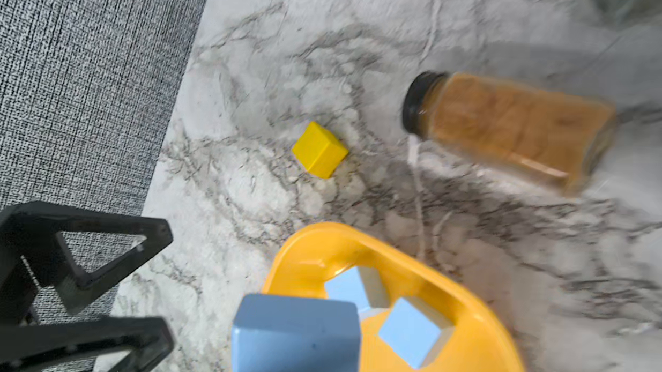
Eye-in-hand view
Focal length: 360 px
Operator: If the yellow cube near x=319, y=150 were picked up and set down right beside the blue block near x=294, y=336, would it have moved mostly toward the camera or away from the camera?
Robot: Toward the camera
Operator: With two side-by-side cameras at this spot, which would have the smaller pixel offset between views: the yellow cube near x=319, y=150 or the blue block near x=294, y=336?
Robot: The yellow cube
